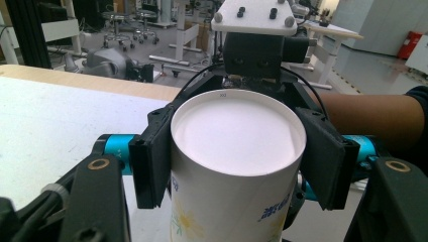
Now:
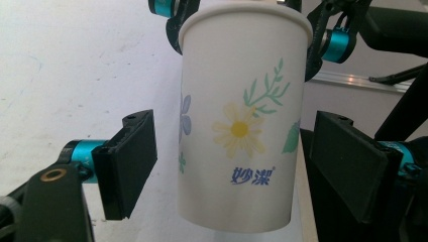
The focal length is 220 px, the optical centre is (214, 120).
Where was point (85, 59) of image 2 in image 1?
[52, 153]
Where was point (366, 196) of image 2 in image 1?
on the gripper
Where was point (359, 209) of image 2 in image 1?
on the gripper
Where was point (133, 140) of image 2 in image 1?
on the gripper
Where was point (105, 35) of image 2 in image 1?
[80, 130]
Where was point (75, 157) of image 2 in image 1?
on the gripper
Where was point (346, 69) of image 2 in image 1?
hidden
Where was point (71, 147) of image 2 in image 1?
on the gripper
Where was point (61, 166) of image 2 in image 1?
on the gripper
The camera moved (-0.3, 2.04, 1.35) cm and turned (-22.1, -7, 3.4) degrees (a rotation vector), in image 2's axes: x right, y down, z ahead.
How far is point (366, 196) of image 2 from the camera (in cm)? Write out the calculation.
Same point in image 1: it moves with the camera, so can't triangulate
Estimated depth ≈ 7.5 cm
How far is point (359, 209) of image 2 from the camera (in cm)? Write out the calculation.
Same point in image 1: it moves with the camera, so can't triangulate
Estimated depth ≈ 7.9 cm
